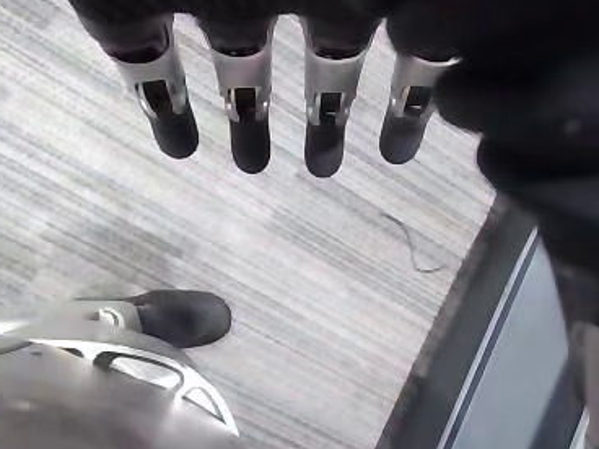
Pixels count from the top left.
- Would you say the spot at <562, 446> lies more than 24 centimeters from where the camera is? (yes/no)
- yes
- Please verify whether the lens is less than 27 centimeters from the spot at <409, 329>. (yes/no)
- no
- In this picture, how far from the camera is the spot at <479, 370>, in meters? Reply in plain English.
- From the viewpoint of this photo, the spot at <479, 370> is 0.487 meters away.
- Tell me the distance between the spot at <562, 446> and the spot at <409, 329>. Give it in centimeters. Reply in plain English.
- A straight line from the spot at <562, 446> to the spot at <409, 329> would be 20.5 centimeters long.
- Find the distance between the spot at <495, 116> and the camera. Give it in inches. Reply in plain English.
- The distance from the camera to the spot at <495, 116> is 2.6 inches.
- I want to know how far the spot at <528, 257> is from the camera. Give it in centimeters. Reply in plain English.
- The z-distance from the camera to the spot at <528, 257> is 52.4 centimeters.
